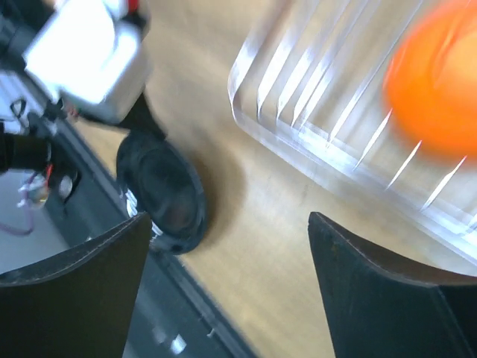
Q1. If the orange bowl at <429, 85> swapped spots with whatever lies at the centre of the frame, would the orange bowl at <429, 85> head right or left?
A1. left

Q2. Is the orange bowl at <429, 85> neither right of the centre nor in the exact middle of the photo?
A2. no

